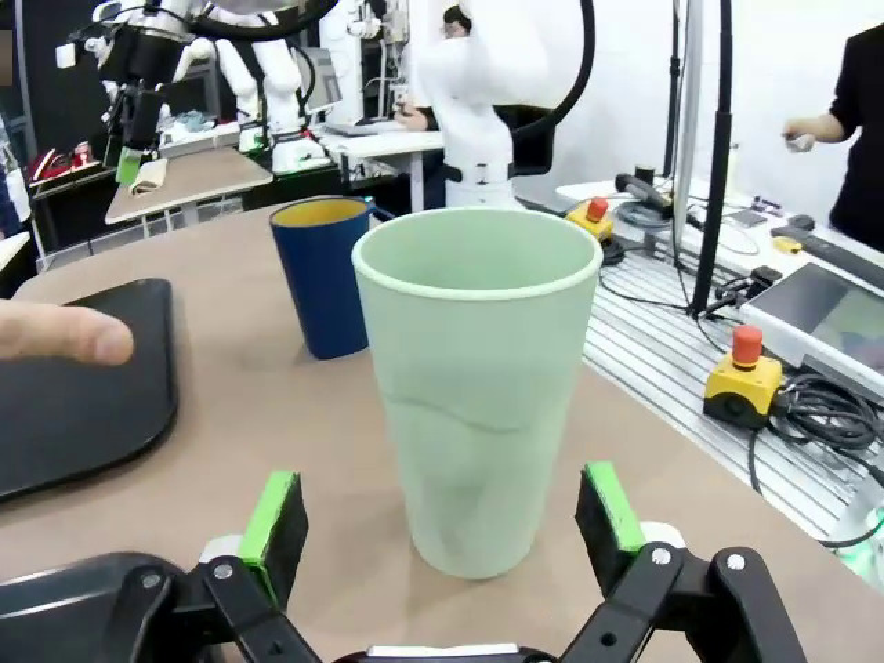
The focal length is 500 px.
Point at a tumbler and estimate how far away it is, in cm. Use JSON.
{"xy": [477, 401], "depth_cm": 15.8}
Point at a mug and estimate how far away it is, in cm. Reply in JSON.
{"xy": [325, 283], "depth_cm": 36.6}
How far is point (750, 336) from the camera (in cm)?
48.3
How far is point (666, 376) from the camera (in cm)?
60.4
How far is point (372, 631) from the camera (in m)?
0.205
